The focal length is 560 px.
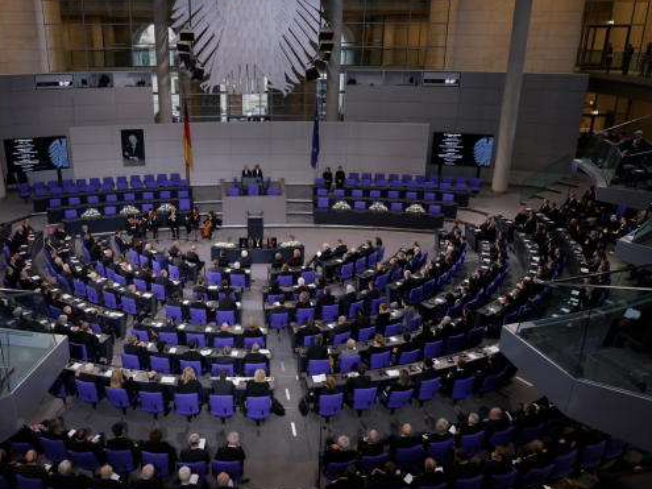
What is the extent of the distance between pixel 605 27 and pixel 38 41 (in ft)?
86.6

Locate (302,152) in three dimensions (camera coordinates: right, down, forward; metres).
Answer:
(-1.11, -3.95, 24.06)

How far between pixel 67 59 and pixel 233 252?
46.2 feet

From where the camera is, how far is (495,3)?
25.4 metres

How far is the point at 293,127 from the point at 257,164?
7.09 ft

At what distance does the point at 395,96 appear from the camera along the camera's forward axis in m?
25.1

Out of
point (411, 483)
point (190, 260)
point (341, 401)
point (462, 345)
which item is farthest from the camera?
point (190, 260)

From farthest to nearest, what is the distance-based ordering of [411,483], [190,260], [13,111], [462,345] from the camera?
[13,111] → [190,260] → [462,345] → [411,483]

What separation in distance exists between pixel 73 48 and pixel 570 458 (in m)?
24.5

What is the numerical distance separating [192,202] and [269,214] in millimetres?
3402

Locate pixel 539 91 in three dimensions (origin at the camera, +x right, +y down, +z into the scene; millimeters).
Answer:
(8962, -6569, 25373)

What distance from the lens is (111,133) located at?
22178 millimetres

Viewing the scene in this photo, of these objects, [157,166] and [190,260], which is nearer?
[190,260]

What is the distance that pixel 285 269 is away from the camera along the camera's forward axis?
16.1 meters

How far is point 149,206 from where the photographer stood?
68.5 feet

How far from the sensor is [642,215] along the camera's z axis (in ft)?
59.3

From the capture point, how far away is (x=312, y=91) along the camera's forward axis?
25.7 m

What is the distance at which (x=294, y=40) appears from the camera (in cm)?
1024

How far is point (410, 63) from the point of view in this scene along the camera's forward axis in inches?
1055

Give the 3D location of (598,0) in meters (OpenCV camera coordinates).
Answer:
(12.81, -11.67, 28.60)

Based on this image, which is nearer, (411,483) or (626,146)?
(411,483)

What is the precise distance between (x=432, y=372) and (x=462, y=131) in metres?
17.0

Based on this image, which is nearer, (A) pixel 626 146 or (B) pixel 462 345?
(B) pixel 462 345
